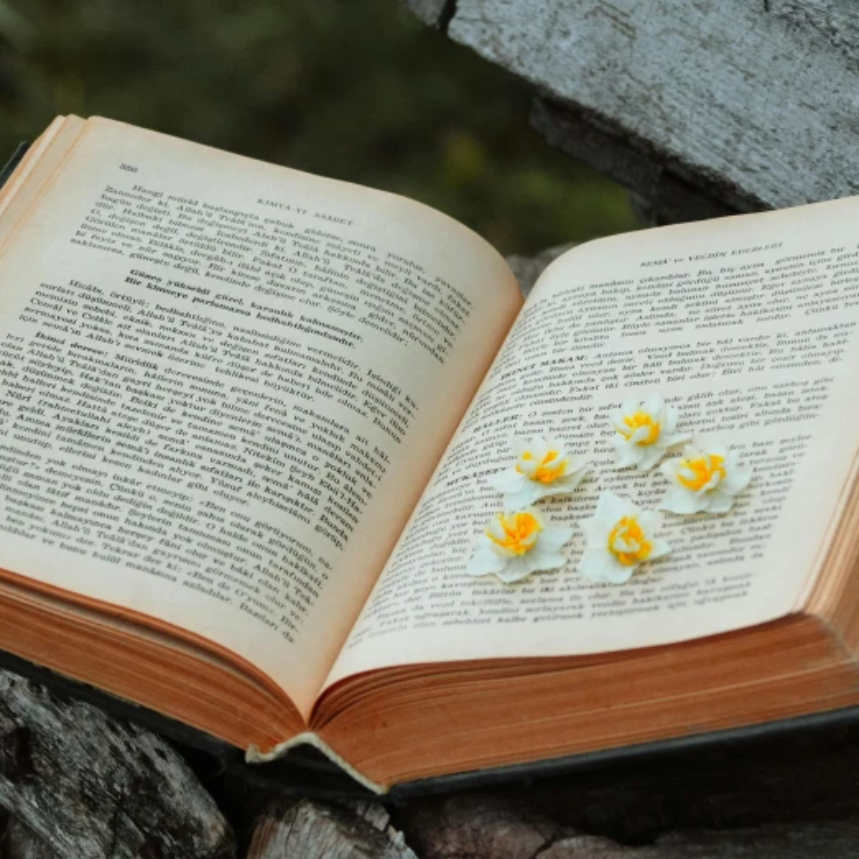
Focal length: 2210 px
The estimated depth of the left page seen at (195, 397) from the camera is 76.0 centimeters.
Between the surface at (506, 581) and the surface at (450, 9), the greater distance from the camera belongs to the surface at (450, 9).
The depth of the flower on page seen at (519, 545) is 68.8 centimeters.
Relative to the camera, the surface at (527, 566) sits at a depth of 68.8 centimeters.
Along the camera's viewing axis, the surface at (181, 636) is 68.8 centimeters out.
